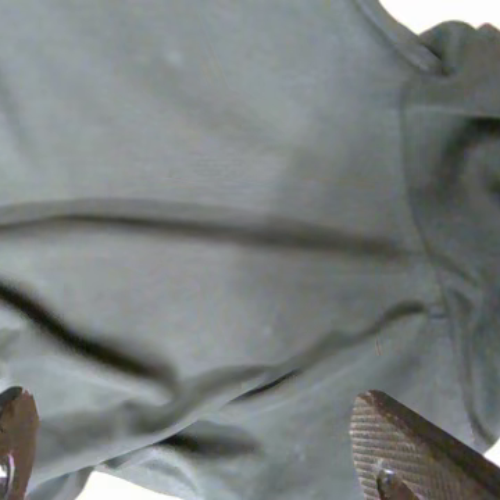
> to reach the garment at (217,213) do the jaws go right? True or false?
true
